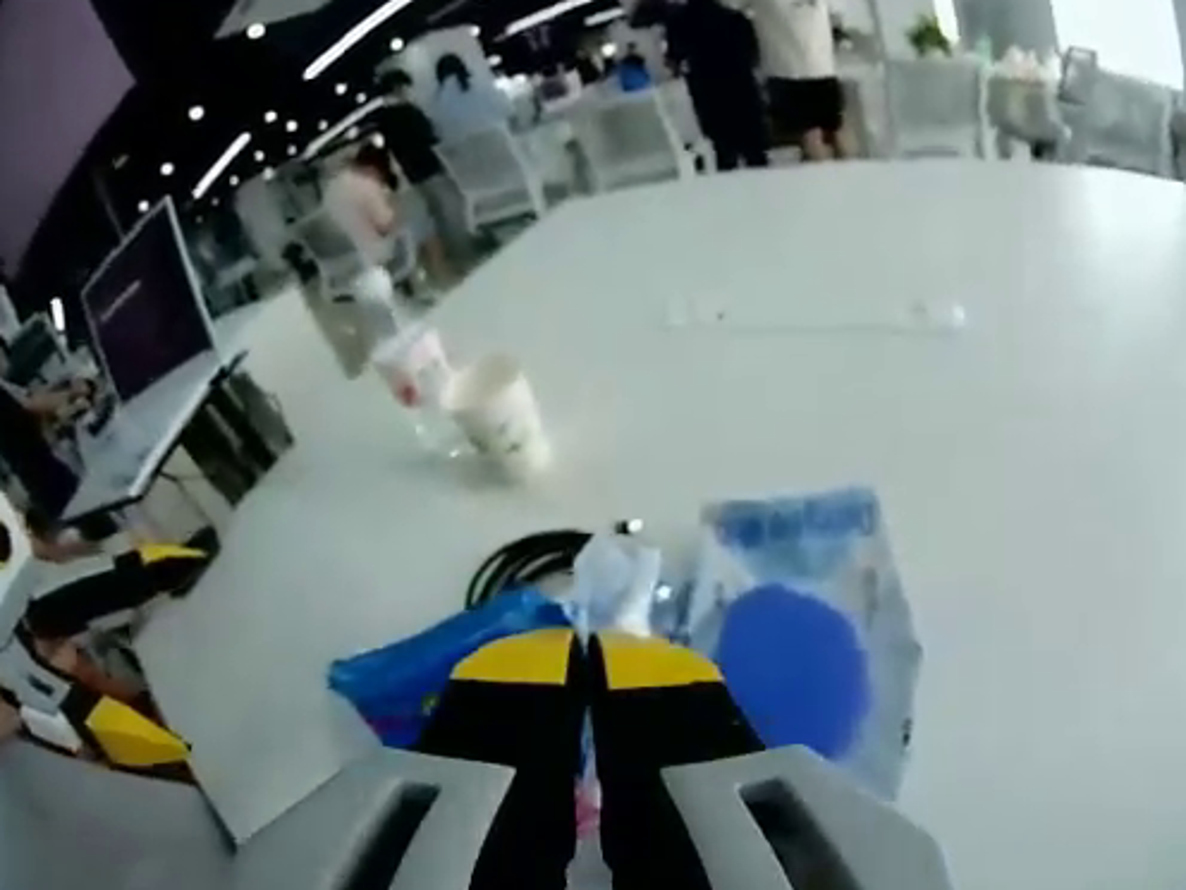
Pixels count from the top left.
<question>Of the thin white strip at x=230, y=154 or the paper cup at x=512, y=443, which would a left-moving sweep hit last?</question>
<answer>The thin white strip</answer>
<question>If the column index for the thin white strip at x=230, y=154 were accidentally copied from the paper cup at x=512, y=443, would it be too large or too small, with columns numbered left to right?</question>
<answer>Too large</answer>
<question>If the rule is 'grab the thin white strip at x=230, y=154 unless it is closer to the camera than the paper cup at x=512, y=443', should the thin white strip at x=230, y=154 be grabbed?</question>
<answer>Yes</answer>
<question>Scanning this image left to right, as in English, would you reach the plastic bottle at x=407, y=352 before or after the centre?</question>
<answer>Before</answer>
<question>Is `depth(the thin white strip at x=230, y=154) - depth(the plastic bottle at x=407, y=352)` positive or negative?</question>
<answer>Positive</answer>
